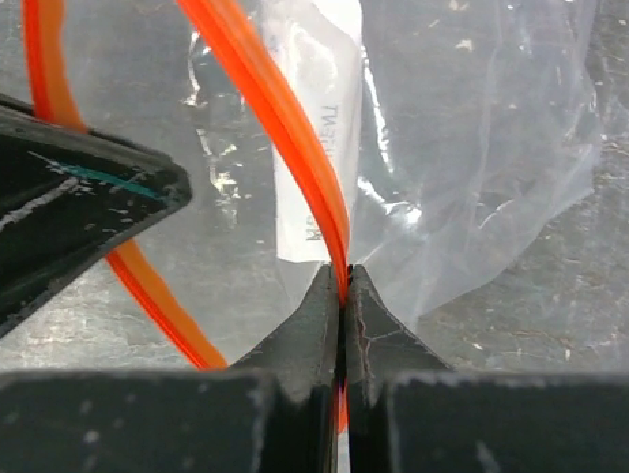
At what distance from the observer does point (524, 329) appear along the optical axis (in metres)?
0.32

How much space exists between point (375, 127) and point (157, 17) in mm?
133

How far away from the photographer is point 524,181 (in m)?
0.31

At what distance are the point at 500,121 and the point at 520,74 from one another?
0.03 metres

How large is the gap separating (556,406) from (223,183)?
0.893ft

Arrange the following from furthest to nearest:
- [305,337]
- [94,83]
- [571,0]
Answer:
1. [571,0]
2. [94,83]
3. [305,337]

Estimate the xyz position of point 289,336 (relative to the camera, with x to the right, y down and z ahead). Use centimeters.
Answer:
(-0.4, 1.8, 9.6)

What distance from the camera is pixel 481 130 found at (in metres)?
0.31

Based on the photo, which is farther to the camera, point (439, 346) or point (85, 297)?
point (439, 346)

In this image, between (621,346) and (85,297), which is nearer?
(85,297)

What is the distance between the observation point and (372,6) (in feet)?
0.97

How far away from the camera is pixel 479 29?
0.997 ft

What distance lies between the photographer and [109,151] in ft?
0.47

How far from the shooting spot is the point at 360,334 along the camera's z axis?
3.77 inches

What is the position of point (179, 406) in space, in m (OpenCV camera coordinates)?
(-0.008, 0.011, 0.034)

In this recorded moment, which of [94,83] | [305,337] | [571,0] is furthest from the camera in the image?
[571,0]

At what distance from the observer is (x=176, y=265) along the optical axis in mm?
294

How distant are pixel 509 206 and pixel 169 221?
19.6 cm

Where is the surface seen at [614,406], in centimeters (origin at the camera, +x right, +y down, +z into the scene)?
(1.9, 1.1, 3.2)

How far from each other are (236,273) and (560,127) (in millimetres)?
212

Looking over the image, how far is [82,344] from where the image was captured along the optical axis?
291mm

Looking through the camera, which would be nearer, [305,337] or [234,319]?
[305,337]

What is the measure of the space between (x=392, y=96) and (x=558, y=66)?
0.11 m
